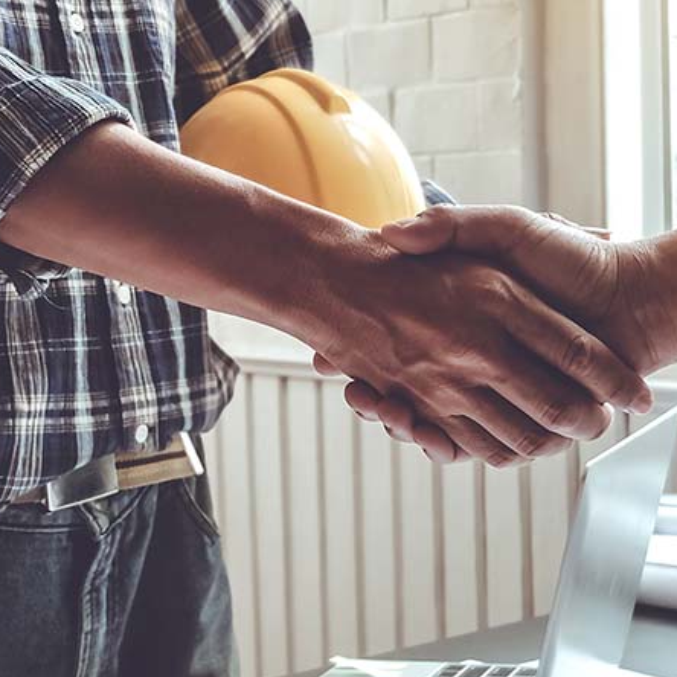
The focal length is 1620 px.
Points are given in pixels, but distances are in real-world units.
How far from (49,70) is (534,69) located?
1122 millimetres

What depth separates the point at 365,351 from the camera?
1.27m

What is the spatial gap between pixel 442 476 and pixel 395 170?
1.13 meters

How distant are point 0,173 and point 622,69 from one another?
141cm

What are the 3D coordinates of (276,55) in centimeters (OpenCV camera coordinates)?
(-6, -28, 164)

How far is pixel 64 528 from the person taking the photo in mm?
1313

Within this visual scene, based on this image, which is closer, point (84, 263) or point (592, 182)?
point (84, 263)

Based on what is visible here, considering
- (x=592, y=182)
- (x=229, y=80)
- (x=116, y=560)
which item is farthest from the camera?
(x=592, y=182)

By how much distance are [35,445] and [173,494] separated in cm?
19

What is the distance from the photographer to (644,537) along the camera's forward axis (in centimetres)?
134

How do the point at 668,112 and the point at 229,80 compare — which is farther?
the point at 668,112

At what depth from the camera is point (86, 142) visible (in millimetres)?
1137

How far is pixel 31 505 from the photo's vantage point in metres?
1.30

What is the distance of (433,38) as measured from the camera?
2.46 m

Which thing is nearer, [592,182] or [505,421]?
[505,421]

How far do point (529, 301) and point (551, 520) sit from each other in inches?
44.8

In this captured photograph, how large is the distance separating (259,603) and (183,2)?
1.42m

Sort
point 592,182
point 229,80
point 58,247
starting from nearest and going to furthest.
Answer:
point 58,247, point 229,80, point 592,182

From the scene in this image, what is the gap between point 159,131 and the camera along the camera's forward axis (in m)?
1.47

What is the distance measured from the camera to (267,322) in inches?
49.2

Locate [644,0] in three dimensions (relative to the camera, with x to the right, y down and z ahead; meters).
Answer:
(0.44, -0.48, 2.35)

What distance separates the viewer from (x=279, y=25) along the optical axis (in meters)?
1.64

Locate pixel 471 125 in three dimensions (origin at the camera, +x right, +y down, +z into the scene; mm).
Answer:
(198, -315, 2417)
